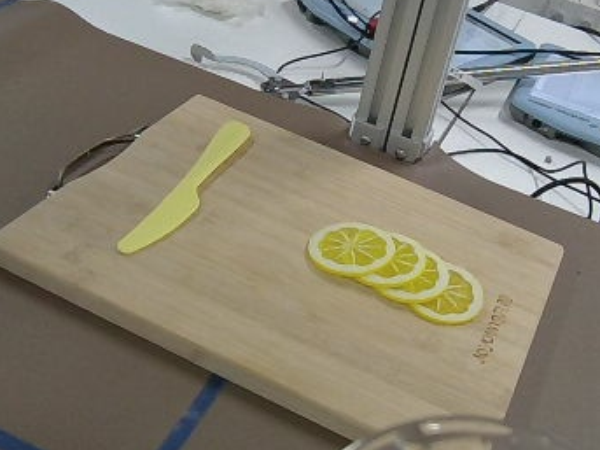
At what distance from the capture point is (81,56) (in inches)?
29.39

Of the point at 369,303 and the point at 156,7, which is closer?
the point at 369,303

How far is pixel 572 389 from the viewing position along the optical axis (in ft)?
1.695

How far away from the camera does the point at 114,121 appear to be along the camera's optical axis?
67.6 centimetres

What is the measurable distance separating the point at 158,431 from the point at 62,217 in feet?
0.557

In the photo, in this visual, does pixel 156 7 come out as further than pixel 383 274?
Yes

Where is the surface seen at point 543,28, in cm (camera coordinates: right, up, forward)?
(37.6, 30.5, 121.6)

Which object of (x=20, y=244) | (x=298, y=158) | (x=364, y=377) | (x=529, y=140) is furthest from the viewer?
(x=529, y=140)

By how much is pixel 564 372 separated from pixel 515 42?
68.9cm

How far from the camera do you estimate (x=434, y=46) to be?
61.8 centimetres

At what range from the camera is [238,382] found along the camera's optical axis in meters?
0.481

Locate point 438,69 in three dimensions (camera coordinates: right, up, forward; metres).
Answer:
(0.109, 0.123, 0.627)

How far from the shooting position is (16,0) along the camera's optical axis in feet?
2.649

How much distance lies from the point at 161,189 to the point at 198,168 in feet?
0.110

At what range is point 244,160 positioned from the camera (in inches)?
24.84

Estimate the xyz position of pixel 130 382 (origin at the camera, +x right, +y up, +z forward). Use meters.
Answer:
(-0.095, -0.089, 0.476)

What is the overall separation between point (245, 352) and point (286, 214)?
13.5 cm

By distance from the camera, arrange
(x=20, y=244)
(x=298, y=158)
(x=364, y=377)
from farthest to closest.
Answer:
(x=298, y=158) → (x=20, y=244) → (x=364, y=377)

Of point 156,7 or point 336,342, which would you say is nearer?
point 336,342

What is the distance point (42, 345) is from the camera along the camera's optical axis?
488mm

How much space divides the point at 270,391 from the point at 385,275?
0.378 ft

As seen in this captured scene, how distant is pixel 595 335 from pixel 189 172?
315 millimetres

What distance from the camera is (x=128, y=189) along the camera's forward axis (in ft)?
1.908
